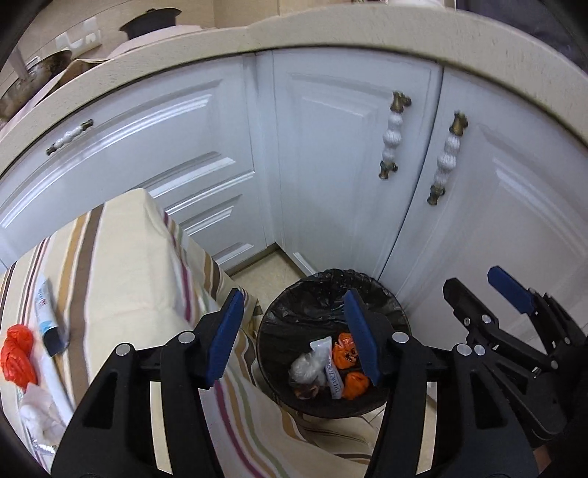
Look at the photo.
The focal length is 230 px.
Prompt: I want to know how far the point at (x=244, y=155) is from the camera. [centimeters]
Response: 54.0 cm

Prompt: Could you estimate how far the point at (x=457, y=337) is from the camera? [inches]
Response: 11.6 in

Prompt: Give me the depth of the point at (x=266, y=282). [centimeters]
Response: 81.1 cm

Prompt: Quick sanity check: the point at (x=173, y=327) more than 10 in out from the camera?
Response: no

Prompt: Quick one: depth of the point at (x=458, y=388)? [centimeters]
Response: 4.6 cm

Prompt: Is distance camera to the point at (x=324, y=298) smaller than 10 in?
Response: no

